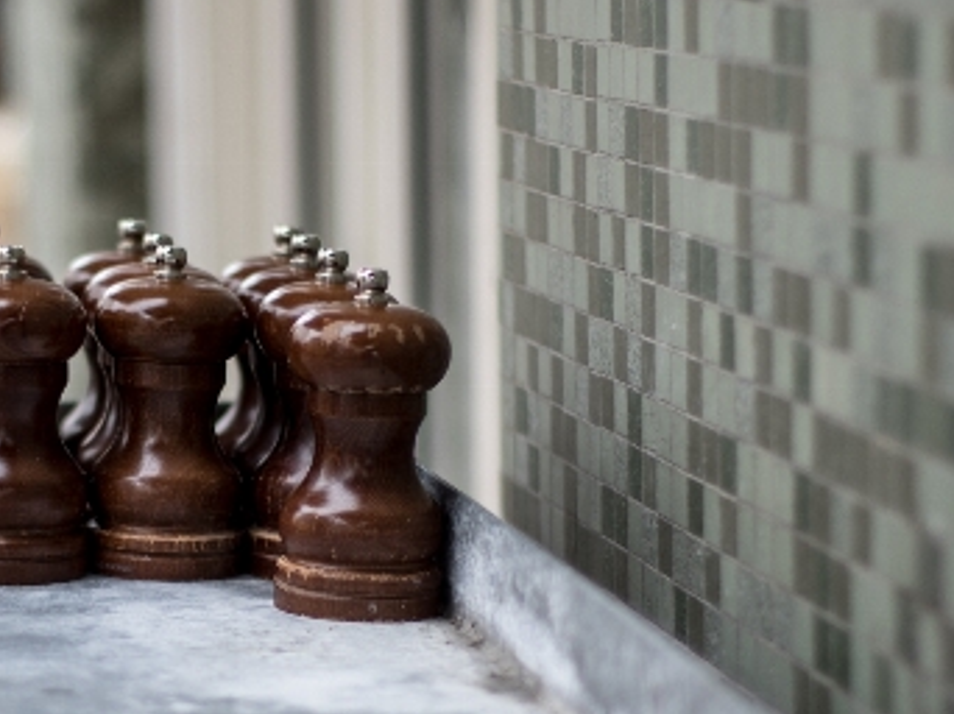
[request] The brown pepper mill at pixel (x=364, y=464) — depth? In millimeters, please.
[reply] Maybe 1332 millimeters.
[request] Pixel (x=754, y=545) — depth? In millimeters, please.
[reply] Maybe 1244 millimeters.
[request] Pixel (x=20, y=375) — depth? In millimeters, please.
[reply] Maybe 1365 millimeters.
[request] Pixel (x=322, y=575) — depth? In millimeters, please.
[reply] Maybe 1315 millimeters.
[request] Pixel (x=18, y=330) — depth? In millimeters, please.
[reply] Maybe 1351 millimeters.
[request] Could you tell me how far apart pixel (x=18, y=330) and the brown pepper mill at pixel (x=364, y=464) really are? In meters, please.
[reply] It's about 0.137 meters.
